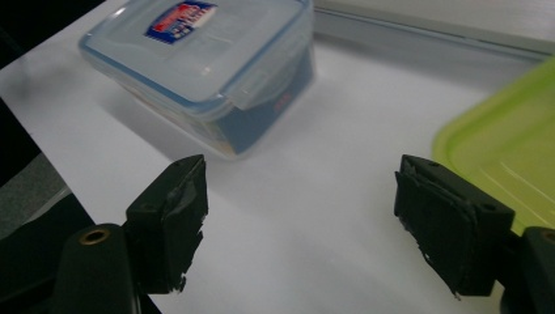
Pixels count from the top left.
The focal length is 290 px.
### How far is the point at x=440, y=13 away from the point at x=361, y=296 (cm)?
It's about 23.1 cm.

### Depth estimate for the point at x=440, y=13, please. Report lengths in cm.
Estimated at 23.7 cm.

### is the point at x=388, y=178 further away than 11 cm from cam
yep

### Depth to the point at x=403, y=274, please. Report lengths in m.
0.155 m, roughly.

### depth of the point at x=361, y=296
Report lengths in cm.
Looks like 15.4 cm.

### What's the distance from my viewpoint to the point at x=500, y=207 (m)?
Around 0.066 m.

